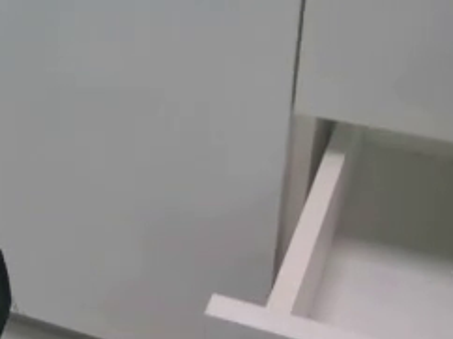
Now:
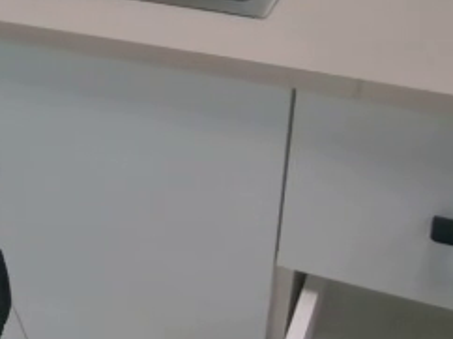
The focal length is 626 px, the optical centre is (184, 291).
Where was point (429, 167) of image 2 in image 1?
out of view
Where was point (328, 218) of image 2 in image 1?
[364, 22]
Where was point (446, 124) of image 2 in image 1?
out of view
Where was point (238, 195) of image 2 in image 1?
[245, 1]
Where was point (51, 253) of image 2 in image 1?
[17, 131]
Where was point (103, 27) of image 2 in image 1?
out of view
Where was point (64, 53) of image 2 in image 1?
out of view
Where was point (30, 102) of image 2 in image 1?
out of view
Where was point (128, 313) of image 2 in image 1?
[112, 209]
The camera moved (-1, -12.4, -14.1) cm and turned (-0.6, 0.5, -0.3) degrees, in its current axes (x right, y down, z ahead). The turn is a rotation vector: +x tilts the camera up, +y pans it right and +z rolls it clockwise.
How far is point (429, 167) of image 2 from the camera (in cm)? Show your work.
Same point in image 1: out of view, so can't triangulate
Depth ≈ 49.5 cm
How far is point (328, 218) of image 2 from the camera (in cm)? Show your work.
Same point in image 1: (364, 22)
Lens distortion: small
Corrected for the turn = (364, 22) rotated by (0.6, -0.5, 0.3) degrees = (360, 16)
Parallax in y = 16 - 218 = -202 px
Pixels from centre = 16 - 291 = -275 px
Depth = (focal length × move down - pixels from centre × move ahead) / parallax = (626 × (-12.4) - (-275) × (-14.1)) / (-202) = (-7762.4 - 3877.5) / (-202) = -11639.9 / (-202) = 57.6 cm
